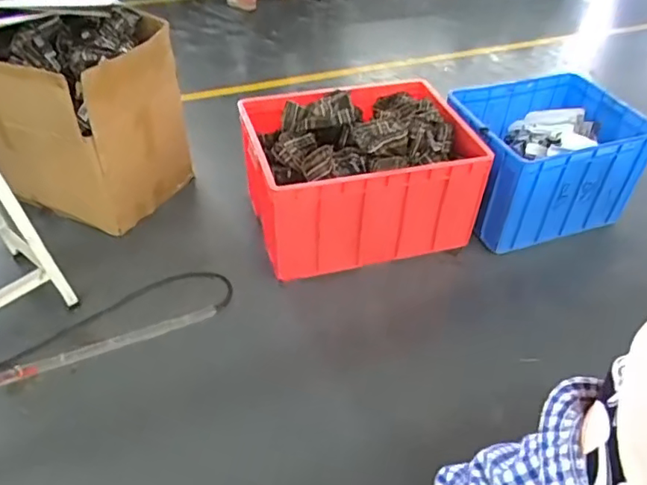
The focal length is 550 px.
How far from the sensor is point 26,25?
1.599 metres

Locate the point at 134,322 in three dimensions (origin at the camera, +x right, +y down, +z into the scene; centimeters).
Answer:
(-57.9, 24.6, 171.6)

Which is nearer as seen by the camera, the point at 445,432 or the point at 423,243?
the point at 445,432

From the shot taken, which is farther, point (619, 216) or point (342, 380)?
point (619, 216)

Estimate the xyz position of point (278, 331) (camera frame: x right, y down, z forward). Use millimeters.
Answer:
(-132, 265, 1649)

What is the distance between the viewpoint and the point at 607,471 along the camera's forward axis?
10.09 inches

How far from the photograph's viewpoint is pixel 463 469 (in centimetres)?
34.5

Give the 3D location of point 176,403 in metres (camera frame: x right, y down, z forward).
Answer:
(-0.417, 0.457, 1.586)

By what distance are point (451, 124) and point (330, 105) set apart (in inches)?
16.18

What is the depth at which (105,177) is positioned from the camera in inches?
69.35

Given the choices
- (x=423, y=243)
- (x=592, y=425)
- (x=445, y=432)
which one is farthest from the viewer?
(x=423, y=243)

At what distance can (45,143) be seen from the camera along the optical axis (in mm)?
1676

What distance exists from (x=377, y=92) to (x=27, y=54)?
3.554 ft

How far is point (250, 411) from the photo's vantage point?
1.629 metres

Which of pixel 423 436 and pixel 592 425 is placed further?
pixel 423 436

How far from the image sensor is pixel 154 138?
186.6 cm

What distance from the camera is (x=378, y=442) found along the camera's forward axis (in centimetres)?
163.8

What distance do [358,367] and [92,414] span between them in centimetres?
75.0

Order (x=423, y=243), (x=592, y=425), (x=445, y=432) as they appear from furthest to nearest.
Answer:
(x=423, y=243) > (x=445, y=432) > (x=592, y=425)

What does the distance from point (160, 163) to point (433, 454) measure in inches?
50.93

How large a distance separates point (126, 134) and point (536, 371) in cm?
144.4

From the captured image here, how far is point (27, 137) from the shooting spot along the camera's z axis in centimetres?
168.7

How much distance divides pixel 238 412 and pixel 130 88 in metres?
1.020
